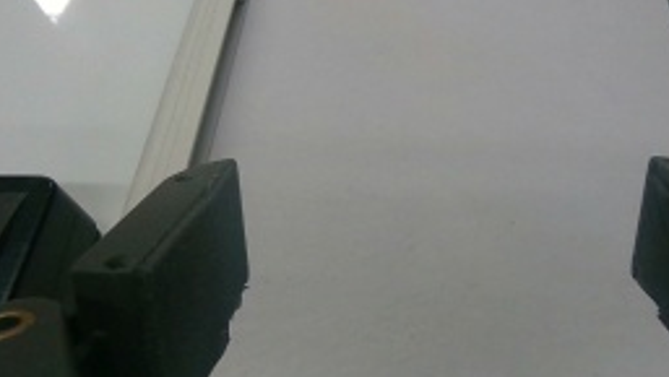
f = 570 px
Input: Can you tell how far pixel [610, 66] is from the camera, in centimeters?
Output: 21.1 centimeters.
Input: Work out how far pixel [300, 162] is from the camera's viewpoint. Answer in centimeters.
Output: It's 19.8 centimeters away.
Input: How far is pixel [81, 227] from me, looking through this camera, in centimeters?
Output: 16.8 centimeters from the camera.
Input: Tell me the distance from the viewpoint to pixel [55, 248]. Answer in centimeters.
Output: Looks like 15.7 centimeters.
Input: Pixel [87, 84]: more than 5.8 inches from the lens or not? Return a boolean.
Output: True
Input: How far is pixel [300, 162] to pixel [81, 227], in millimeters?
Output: I get 69 millimeters.
